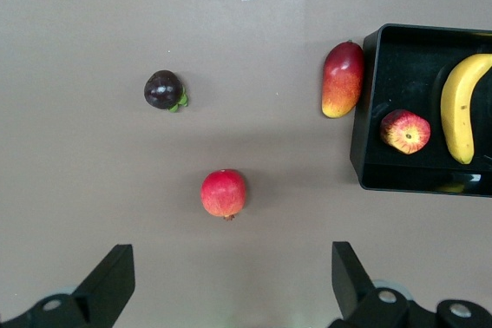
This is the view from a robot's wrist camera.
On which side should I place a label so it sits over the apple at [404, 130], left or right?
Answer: right
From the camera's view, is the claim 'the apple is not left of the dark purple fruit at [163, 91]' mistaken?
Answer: no
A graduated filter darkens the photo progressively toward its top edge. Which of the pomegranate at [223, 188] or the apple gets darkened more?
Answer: the apple
